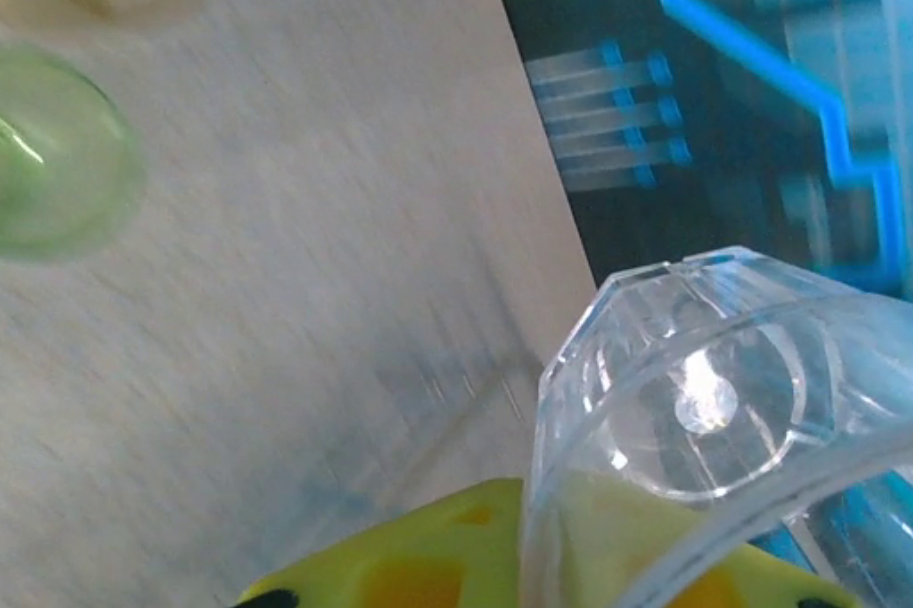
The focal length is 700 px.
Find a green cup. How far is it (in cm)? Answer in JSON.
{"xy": [54, 166], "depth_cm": 31.8}
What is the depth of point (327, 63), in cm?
44.8
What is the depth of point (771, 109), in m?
0.555
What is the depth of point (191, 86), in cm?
37.3
